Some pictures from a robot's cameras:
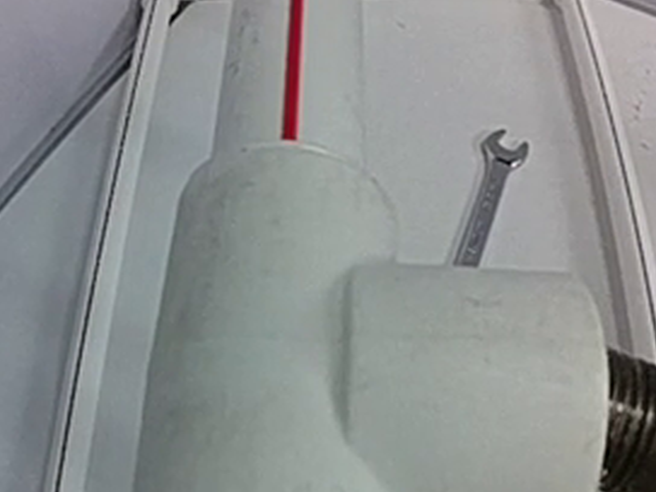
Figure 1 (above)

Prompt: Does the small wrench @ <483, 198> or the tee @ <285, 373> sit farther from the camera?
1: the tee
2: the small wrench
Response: 2

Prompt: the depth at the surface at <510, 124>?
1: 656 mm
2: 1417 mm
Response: 1

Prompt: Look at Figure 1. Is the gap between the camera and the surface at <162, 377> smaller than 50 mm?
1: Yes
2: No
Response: 2

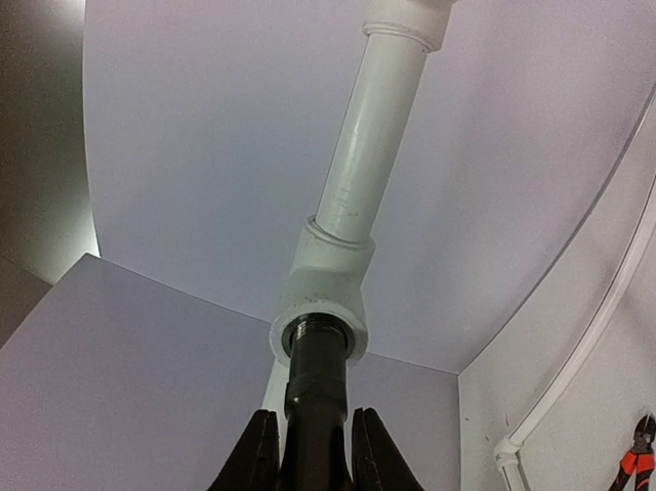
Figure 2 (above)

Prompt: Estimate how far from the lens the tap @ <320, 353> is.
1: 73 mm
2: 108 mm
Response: 2

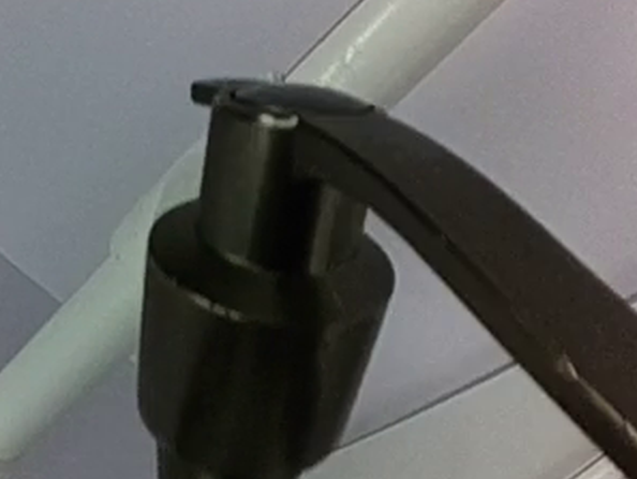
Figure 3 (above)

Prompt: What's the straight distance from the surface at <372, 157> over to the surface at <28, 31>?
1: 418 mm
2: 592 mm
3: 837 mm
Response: 2

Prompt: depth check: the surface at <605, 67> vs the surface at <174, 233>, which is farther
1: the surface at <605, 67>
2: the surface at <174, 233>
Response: 1

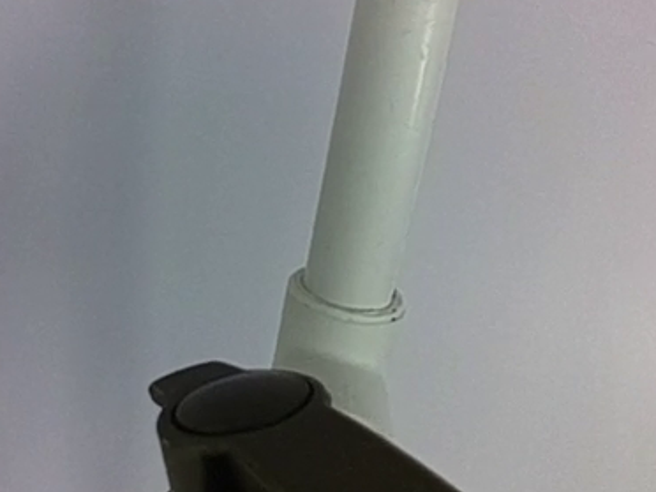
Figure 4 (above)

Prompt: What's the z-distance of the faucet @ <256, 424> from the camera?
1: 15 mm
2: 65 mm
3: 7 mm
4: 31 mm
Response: 2

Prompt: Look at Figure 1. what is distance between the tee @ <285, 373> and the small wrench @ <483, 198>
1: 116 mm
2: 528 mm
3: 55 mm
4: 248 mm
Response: 2

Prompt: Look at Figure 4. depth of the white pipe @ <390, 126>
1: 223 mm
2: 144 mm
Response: 2

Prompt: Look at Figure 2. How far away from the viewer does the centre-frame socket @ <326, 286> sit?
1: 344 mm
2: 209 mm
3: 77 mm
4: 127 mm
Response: 4

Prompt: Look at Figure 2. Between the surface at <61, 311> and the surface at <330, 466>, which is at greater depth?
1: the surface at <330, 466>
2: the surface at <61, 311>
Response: 2

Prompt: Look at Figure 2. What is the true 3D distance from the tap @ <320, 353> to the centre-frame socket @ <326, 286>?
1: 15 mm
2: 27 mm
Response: 2

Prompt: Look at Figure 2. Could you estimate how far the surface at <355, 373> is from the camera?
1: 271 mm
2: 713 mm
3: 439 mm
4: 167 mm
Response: 2

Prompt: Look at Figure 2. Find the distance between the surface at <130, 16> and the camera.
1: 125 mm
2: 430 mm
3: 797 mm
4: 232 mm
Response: 2

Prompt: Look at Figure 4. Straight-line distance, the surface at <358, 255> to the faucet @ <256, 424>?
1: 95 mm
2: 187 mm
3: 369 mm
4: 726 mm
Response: 1

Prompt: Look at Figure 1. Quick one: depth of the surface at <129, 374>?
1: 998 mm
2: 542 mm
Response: 2

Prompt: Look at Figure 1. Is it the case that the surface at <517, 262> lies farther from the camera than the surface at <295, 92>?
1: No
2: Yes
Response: 2

